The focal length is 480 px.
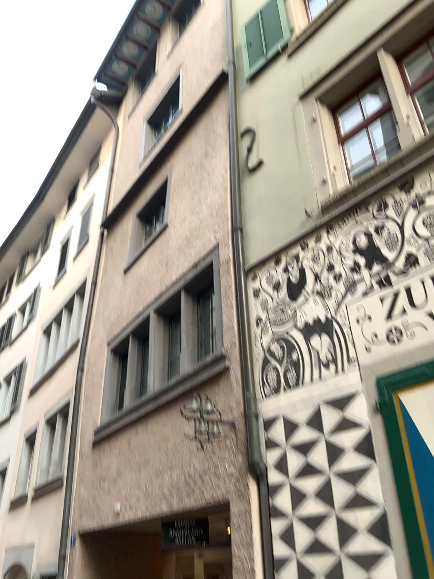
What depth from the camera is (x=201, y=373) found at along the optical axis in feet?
14.9

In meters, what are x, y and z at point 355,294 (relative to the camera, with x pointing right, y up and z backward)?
(1.11, -0.05, -3.92)

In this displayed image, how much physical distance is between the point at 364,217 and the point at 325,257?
473 mm

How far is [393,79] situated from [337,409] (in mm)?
3095

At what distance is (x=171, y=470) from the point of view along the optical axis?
5.00 meters

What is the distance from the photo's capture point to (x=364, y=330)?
3758 mm

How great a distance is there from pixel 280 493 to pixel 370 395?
3.65 ft

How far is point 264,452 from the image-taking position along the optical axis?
4.12 meters

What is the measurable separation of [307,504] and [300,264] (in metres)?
2.02

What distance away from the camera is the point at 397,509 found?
10.3ft

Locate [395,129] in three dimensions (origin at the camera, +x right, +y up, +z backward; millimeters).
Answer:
(1612, 1443, -4395)

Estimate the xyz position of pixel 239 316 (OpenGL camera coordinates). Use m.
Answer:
(0.22, -0.29, -4.88)

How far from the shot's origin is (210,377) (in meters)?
4.55

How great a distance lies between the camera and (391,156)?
4.15m

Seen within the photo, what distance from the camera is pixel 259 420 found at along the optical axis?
4270 millimetres

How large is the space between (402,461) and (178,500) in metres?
2.53

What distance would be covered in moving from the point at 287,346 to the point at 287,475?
3.51 feet

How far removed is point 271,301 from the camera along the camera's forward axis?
4.63 m
